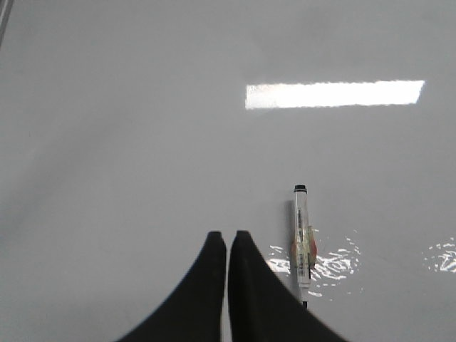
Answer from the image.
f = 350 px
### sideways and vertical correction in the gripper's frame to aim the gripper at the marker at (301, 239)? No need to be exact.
3 inches to the right / 6 inches down.

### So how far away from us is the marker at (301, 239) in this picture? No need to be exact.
16 inches.

